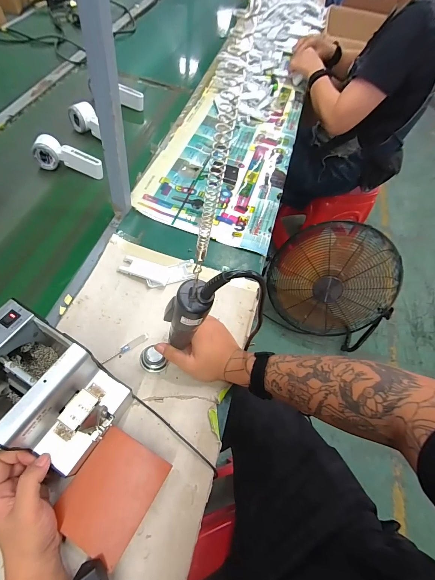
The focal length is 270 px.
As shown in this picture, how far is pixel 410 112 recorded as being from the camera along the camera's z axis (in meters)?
1.084

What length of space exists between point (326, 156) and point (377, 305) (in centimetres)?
65.5

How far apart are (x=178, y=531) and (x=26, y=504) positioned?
0.198 meters

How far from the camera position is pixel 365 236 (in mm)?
1192

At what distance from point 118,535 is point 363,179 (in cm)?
140.5

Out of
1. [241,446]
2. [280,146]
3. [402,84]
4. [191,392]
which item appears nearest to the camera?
[191,392]

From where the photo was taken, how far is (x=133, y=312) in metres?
0.495

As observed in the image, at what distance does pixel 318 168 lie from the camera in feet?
4.028

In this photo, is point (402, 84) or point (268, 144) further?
point (402, 84)

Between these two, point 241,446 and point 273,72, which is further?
point 273,72

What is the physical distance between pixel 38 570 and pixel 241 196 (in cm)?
76.7

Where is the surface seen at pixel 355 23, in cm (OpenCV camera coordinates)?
(59.4, -115.8, 145.8)

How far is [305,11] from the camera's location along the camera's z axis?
159.1cm

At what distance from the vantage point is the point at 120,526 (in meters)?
0.294

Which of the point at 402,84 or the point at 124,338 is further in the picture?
the point at 402,84

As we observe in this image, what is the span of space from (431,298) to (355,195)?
1.014 metres

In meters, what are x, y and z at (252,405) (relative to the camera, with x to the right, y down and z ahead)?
(0.073, 0.249, 0.568)

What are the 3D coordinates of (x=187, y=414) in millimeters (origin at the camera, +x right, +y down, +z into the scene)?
(-49, 199, 408)

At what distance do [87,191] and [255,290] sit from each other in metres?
0.472

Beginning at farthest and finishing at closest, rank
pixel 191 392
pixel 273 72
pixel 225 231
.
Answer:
pixel 273 72
pixel 225 231
pixel 191 392

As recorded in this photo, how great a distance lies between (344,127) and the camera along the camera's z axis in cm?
107.8

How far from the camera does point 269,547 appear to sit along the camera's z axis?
0.378 m

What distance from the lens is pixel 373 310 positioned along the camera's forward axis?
1303mm
